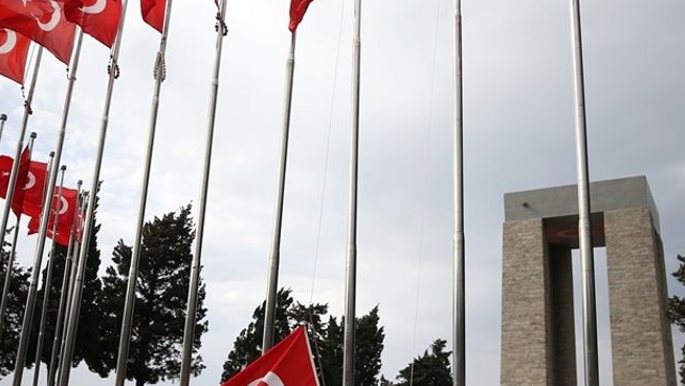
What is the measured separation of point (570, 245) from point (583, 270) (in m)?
47.1

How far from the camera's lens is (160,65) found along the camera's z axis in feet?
30.6

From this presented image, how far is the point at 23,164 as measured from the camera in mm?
12361

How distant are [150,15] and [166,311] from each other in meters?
31.9

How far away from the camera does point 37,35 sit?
1002 centimetres

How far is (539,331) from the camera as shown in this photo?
141 feet

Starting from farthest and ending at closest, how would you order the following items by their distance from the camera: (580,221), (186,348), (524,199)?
1. (524,199)
2. (186,348)
3. (580,221)

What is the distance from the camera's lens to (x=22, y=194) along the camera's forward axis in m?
11.9

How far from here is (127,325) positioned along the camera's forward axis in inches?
318

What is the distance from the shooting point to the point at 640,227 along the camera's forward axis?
43.5 metres

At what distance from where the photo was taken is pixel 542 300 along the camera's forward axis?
4391cm

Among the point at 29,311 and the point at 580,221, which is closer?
the point at 580,221

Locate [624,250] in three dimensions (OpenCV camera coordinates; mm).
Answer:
(18268, 3767, 43465)

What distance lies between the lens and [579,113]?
668 cm

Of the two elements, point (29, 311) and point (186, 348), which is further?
point (29, 311)

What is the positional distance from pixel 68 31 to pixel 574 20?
24.3 feet

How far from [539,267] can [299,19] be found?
39.4m

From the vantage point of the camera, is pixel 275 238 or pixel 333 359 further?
pixel 333 359

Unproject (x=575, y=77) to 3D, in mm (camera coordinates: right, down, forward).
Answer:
(2327, -1142, 6833)

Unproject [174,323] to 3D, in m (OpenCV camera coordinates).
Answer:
(-9.81, 7.64, 38.65)

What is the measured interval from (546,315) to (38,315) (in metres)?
30.6

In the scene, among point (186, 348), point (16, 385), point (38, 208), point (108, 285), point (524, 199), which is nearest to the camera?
point (186, 348)

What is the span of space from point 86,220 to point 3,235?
7.89ft
